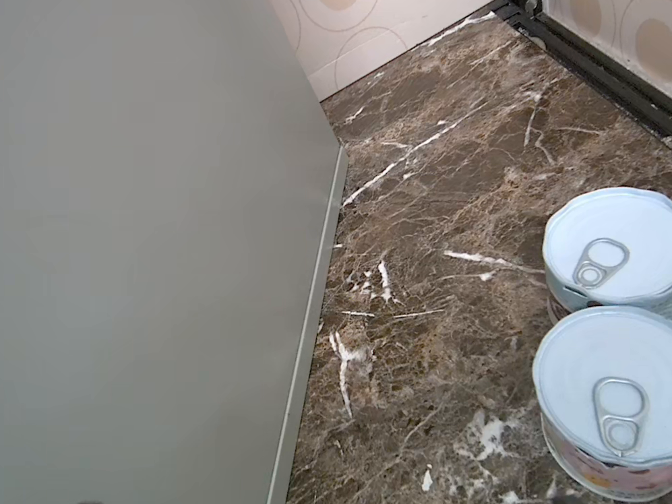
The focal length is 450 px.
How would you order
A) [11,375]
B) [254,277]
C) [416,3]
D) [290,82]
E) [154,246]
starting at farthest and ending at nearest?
[416,3] > [290,82] > [254,277] > [154,246] > [11,375]

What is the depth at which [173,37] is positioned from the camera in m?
0.266

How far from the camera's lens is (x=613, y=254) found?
0.254 meters

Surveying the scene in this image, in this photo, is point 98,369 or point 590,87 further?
point 590,87

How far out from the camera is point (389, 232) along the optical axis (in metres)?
0.413

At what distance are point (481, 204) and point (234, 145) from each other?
0.211 meters

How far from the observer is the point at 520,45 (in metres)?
0.493

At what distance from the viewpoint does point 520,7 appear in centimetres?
58.8

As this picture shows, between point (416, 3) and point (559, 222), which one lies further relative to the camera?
point (416, 3)

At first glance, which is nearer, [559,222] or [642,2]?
[559,222]

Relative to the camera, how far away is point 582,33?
0.540 metres

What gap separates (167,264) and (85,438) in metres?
0.088

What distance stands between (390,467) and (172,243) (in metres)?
0.190

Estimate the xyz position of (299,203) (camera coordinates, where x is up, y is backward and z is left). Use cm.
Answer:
(3.8, -38.8, 3.1)

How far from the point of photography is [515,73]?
1.544 feet

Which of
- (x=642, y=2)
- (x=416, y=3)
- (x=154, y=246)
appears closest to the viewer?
(x=154, y=246)

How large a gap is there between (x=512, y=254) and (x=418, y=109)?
21.6 centimetres

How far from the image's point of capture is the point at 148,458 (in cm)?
21.2

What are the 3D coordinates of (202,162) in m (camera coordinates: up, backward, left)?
(0.051, -0.277, 0.082)

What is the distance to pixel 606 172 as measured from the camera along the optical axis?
358 millimetres

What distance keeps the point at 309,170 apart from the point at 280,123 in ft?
0.174

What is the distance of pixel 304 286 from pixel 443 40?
0.356 m

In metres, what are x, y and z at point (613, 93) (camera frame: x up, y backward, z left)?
(0.136, -0.425, -0.254)
